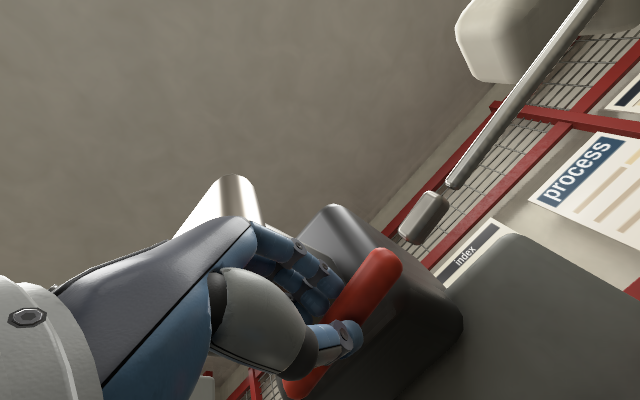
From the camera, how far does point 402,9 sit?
2603mm

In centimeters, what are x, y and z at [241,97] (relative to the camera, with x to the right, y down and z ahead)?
(-77.7, -101.5, 246.5)

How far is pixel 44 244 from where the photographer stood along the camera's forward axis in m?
2.466

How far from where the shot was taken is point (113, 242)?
8.815 feet

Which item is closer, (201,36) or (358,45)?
(201,36)

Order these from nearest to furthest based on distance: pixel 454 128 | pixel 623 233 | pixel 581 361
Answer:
pixel 581 361
pixel 623 233
pixel 454 128

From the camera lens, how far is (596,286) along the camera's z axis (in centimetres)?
33.6

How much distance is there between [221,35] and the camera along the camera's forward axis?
2.186 m

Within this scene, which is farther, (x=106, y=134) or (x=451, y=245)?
(x=451, y=245)

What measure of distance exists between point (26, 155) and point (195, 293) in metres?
3.217

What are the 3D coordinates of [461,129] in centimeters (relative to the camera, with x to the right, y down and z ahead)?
(199.7, -99.5, 351.4)

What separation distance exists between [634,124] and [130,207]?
461.0 centimetres

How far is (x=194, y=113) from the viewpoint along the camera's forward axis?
94.07 inches

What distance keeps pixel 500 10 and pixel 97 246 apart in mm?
3587

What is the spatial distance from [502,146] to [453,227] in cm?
104.7

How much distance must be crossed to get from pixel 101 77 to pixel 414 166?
361.5cm

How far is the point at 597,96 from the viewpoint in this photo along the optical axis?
234.0 centimetres

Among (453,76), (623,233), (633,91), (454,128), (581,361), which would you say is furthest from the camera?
(454,128)

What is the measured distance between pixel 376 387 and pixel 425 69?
3433mm

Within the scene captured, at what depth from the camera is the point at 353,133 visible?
3.075 metres

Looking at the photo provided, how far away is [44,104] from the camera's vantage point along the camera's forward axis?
78.76 inches

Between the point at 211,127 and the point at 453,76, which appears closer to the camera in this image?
the point at 211,127

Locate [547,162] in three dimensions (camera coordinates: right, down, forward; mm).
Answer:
(2345, -387, 2567)
